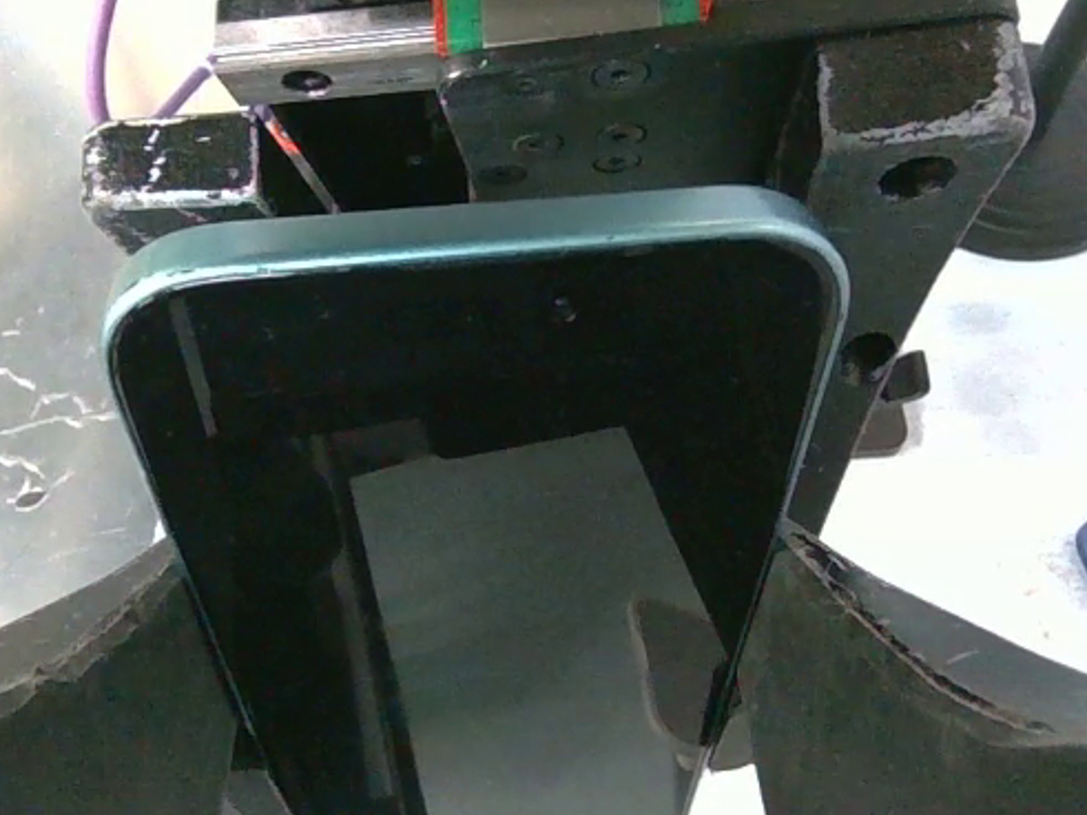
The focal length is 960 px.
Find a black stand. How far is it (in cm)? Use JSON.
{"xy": [1070, 191], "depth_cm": 39.9}
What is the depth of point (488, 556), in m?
0.113
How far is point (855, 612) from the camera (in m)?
0.095
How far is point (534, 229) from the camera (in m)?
0.084
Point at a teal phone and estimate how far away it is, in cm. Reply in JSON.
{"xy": [470, 401], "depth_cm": 9.5}
